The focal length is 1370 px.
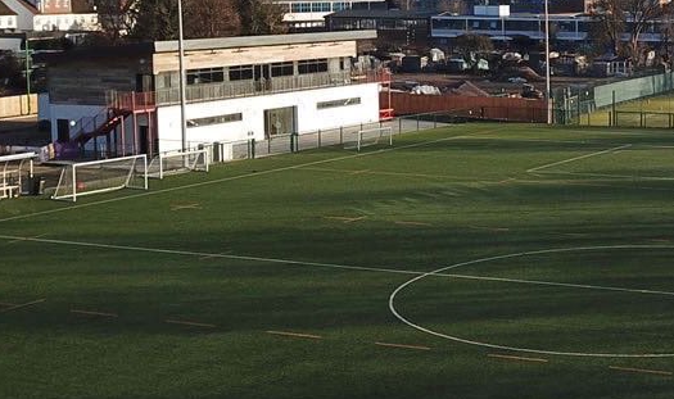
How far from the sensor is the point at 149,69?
62.7 metres

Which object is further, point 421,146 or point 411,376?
point 421,146

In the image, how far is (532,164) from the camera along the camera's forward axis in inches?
2200

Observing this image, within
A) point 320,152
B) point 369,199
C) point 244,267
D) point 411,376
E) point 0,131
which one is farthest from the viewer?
point 0,131

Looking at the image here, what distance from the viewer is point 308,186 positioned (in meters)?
51.1

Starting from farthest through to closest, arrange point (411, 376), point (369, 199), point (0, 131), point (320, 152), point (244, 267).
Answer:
point (0, 131), point (320, 152), point (369, 199), point (244, 267), point (411, 376)

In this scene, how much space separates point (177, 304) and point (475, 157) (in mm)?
29674

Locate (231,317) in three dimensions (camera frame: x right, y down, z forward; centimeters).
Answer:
(-228, 257, 3001)

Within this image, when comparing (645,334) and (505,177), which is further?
(505,177)

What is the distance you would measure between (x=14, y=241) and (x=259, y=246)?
759 cm

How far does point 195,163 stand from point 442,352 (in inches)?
1288

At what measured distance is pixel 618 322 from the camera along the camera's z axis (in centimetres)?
2826

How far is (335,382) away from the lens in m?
24.5

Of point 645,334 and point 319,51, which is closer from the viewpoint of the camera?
point 645,334

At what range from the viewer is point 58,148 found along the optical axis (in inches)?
2465

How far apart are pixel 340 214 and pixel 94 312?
1430 centimetres

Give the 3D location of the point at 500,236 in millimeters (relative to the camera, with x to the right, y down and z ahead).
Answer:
(4646, 1057, 38966)

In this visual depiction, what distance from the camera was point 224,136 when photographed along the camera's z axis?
6493 centimetres

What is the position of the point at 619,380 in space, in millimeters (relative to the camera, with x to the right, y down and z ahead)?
(5013, 3215, 24037)

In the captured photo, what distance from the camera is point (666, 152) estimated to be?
60031 mm

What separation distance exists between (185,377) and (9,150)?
127 ft

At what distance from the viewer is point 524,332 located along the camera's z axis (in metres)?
27.7

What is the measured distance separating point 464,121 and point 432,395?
5513 cm
